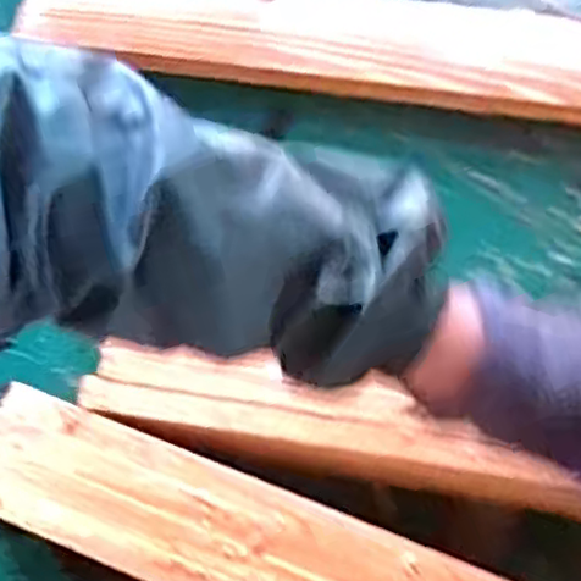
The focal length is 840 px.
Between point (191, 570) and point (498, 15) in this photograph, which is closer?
point (191, 570)

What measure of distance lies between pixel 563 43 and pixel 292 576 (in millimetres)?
444

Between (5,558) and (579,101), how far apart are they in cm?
52.0

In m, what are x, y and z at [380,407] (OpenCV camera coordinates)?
(0.051, 0.069, 0.483)

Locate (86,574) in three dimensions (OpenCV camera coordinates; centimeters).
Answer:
(-13.1, 18.2, 51.1)

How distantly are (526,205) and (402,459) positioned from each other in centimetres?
23.7

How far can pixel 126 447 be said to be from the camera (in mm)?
477

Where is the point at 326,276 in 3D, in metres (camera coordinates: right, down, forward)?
(0.014, -0.004, 0.337)

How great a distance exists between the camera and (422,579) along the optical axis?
1.470ft

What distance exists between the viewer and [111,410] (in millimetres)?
487

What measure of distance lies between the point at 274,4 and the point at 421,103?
0.135 meters

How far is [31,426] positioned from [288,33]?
361mm

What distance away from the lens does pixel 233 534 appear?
0.455m

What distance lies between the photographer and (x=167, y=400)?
0.488 m

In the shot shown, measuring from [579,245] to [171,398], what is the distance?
12.40 inches

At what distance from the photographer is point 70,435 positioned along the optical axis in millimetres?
476

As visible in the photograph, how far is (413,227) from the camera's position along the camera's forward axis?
34.1 cm

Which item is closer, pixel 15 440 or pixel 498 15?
pixel 15 440

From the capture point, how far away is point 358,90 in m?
0.661

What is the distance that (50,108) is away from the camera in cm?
30.1
